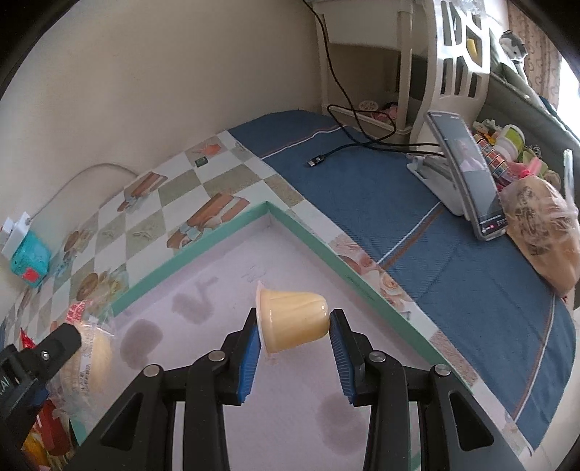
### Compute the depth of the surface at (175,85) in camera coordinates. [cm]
The camera is separated from the surface at (175,85) by 26.8 centimeters.

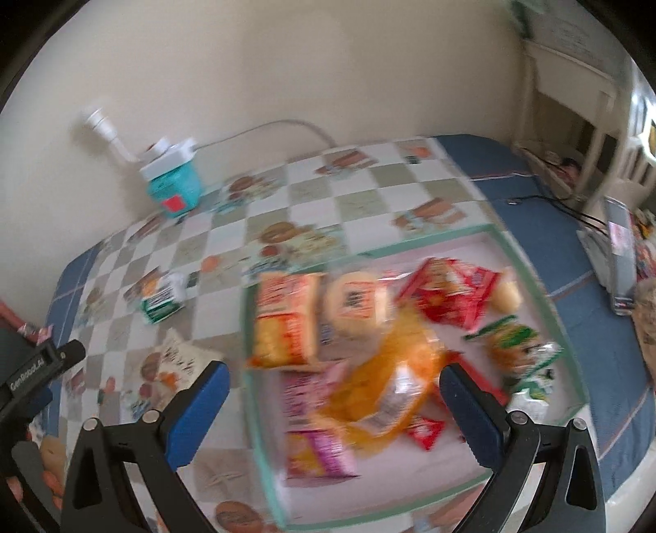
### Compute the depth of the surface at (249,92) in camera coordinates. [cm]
The camera is separated from the surface at (249,92) by 31.5 centimeters.

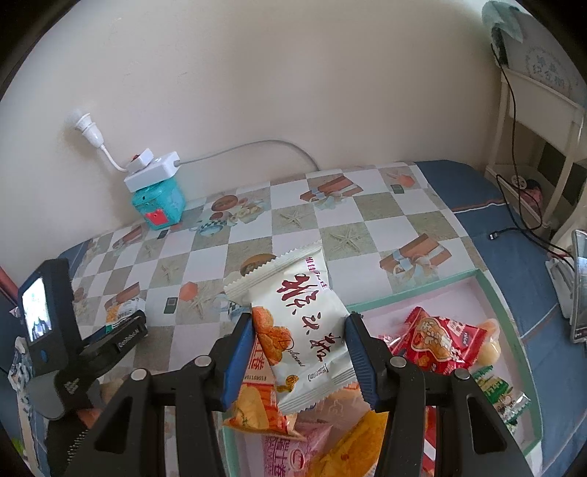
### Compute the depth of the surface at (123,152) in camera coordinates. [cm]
The camera is separated from the surface at (123,152) by 30.6 centimeters.

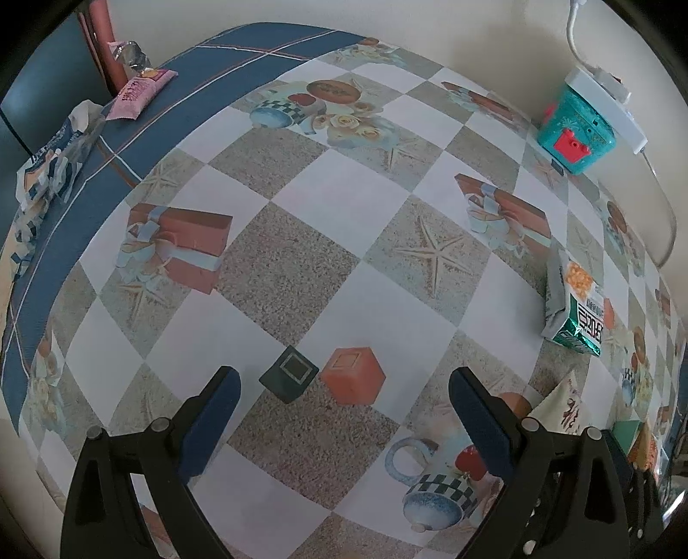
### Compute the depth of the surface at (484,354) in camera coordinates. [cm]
The camera is separated from the surface at (484,354) by 13.6 centimeters.

